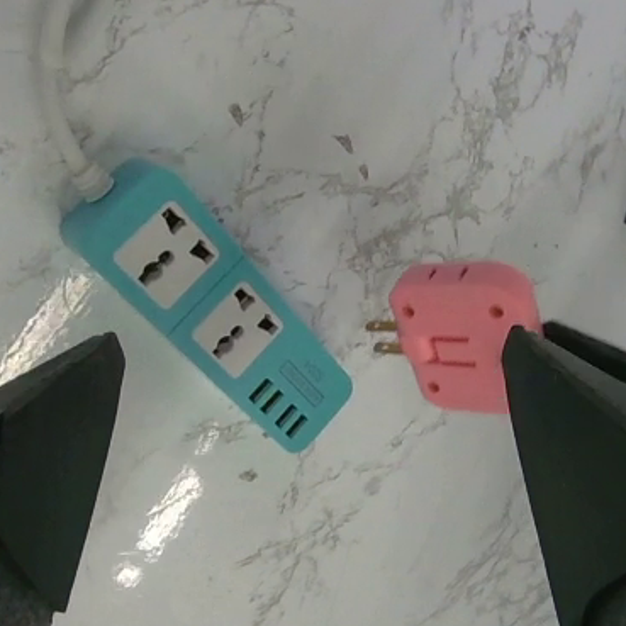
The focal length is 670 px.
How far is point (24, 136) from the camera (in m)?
0.257
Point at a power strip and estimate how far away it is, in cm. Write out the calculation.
Location: (150, 238)
Edges: (175, 343), (251, 263)
Size in the image = √((251 - 175)² + (343 - 263)²) = 110 px
True size ≈ 4.7 cm
Distance = focal length · true size / size in the image = 670 · 4.7 / 110 = 28.6 cm
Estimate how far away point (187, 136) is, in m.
0.293
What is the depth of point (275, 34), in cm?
30.5
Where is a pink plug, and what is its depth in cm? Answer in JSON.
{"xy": [455, 307], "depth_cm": 25.7}
